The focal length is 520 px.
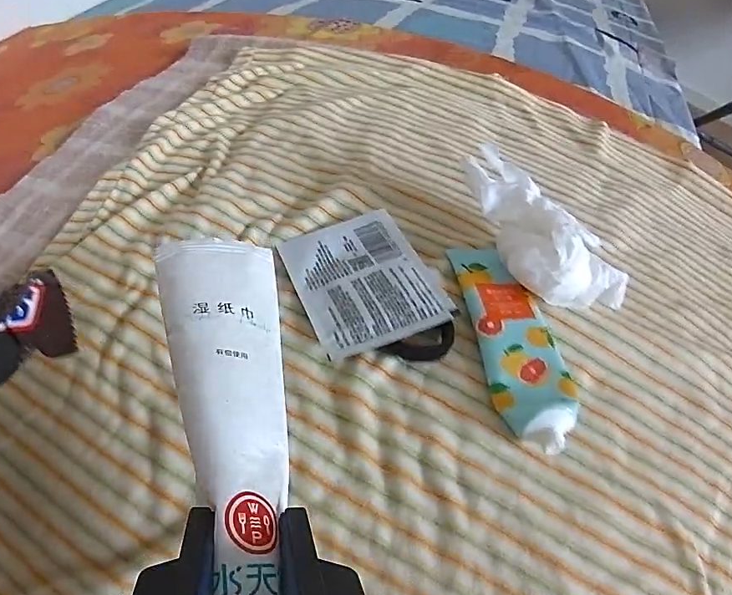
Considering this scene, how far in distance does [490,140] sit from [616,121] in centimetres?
18.9

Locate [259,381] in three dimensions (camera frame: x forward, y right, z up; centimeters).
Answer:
(13.1, -2.8, -2.2)

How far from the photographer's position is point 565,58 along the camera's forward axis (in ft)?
1.878

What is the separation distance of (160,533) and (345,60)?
1.223 ft

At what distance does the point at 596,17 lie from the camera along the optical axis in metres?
0.797

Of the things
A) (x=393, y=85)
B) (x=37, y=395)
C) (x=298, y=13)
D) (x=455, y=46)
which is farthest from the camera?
(x=298, y=13)

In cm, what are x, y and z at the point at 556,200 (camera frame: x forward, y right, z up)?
(29.8, 11.8, 6.2)

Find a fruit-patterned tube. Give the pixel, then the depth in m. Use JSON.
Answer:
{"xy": [519, 355], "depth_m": 0.210}

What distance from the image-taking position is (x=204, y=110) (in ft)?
1.113

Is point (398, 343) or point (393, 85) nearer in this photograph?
point (398, 343)

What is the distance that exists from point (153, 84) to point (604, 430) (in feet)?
1.336

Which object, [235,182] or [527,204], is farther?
[235,182]

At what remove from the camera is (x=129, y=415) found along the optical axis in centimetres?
18.4

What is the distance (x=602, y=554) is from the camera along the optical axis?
0.165m

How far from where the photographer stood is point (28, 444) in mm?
170

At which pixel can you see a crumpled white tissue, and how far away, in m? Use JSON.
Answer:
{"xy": [542, 229], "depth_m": 0.227}

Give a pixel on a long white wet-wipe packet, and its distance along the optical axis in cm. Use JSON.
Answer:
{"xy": [230, 368], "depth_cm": 12.9}

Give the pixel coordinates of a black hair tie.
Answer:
(421,345)

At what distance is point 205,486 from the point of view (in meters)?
0.109

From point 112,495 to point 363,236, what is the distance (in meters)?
0.163

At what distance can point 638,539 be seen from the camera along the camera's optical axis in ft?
0.557

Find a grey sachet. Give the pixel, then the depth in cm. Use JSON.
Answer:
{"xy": [365, 280], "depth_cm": 23.0}
